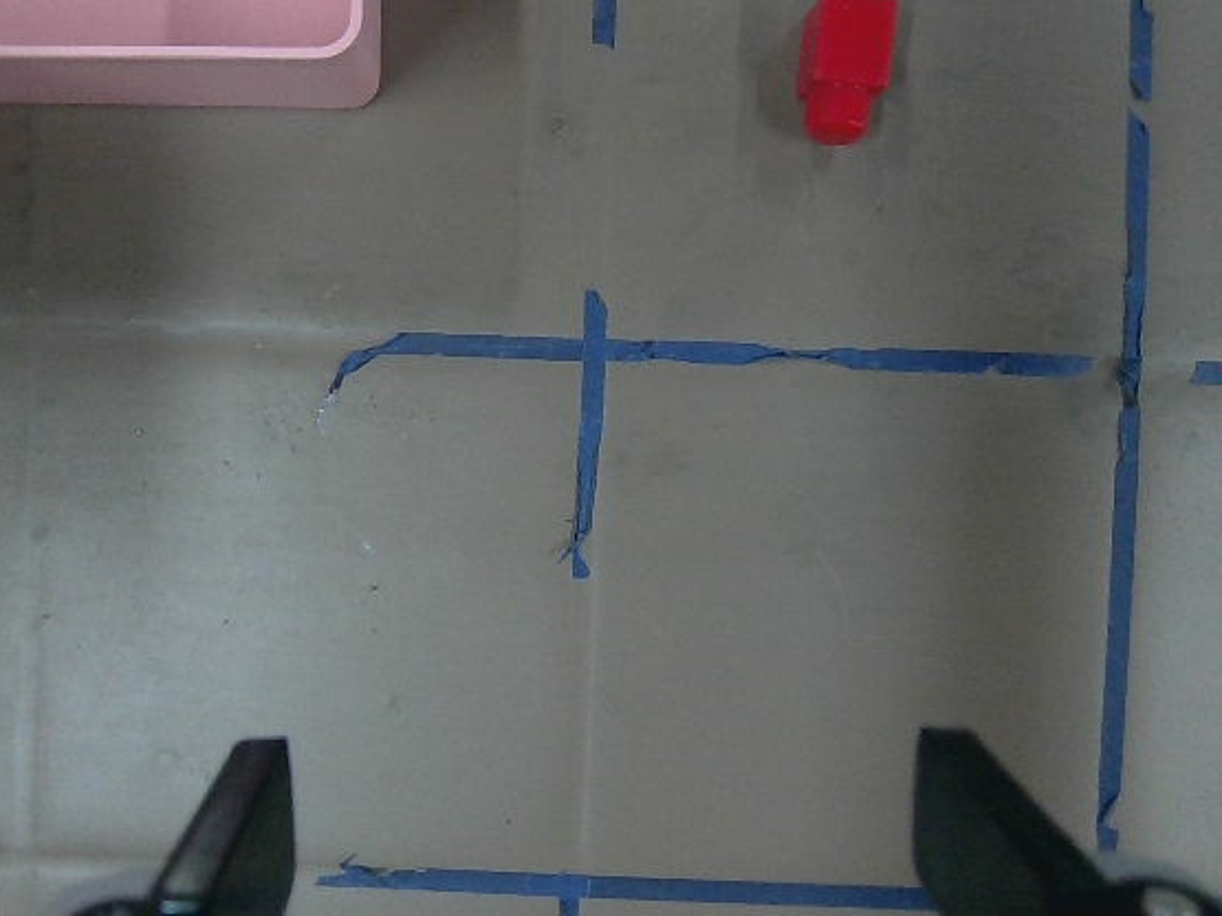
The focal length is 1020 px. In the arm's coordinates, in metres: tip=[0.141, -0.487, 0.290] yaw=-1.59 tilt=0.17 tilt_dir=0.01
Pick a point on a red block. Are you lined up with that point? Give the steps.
Red block: pixel (844, 62)
Spot straight below the gripper: (556, 553)
Error right in the picture ≈ 0.122 m
Error up in the picture ≈ 0.202 m
Picture right, in the arm's axes = (cos(yaw), sin(yaw)) = (cos(-1.59), sin(-1.59)) = (-0.019, -1.000)
Picture up, in the arm's axes = (-sin(yaw), cos(yaw)) = (1.000, -0.019)
Move = error right × picture right + error up × picture up = 0.122 × (-0.019, -1.000) + 0.202 × (1.000, -0.019) = (0.200, -0.126) m
New position = tip + move = (0.141, -0.487) + (0.200, -0.126) = (0.341, -0.613) m
Length of the move = √(0.200² + (-0.126)²) = 0.236 m
Lined up (within 0.02 m)? 0.236 ≥ 0.02, so no
